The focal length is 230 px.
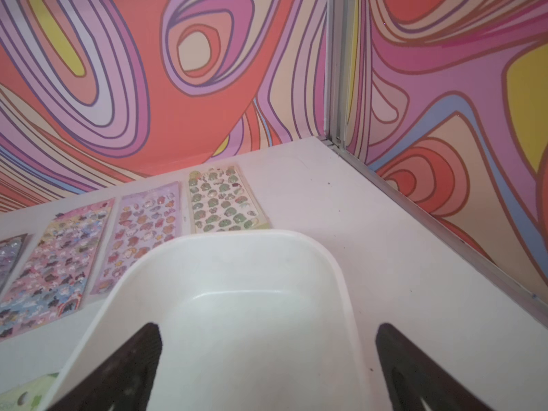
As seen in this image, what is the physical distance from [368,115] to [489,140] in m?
0.189

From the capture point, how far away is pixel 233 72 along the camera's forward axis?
1.416 ft

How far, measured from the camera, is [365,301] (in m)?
0.210

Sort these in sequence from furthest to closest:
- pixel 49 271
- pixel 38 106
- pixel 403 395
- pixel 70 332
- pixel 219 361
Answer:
pixel 38 106, pixel 49 271, pixel 70 332, pixel 219 361, pixel 403 395

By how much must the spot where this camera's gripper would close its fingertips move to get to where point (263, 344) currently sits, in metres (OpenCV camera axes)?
(-0.007, 0.056, 0.093)

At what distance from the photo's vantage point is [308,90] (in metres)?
0.487

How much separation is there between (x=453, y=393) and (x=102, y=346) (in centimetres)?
18.9

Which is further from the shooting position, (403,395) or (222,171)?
(222,171)

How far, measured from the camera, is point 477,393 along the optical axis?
0.156 metres

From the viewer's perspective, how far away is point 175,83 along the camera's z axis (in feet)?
1.359

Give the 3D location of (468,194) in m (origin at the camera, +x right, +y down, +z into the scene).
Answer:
(0.214, -0.011, 0.261)

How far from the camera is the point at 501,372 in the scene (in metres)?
0.164

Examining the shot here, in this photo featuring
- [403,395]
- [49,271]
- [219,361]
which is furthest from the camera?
[49,271]

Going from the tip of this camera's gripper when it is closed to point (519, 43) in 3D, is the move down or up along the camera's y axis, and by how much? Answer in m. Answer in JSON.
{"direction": "up", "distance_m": 0.175}

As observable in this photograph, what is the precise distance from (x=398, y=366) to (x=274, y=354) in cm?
12.4

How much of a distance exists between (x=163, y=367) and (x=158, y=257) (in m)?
0.081

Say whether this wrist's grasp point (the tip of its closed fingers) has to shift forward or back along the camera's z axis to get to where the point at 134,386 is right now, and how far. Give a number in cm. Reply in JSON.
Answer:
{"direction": "back", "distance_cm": 1.8}

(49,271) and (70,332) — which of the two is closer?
(70,332)

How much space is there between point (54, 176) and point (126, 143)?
5.99 inches

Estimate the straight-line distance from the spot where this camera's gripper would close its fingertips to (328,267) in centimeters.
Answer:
9.4

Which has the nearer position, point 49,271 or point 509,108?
point 509,108

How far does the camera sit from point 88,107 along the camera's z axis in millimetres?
400

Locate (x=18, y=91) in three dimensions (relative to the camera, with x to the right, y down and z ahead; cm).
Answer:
(-42.1, -17.5, 36.4)

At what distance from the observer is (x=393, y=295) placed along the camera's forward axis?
0.213 metres

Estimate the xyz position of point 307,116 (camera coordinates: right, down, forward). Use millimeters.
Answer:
(73, -183, 513)

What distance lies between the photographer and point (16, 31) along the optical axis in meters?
0.327

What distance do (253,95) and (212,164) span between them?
154 millimetres
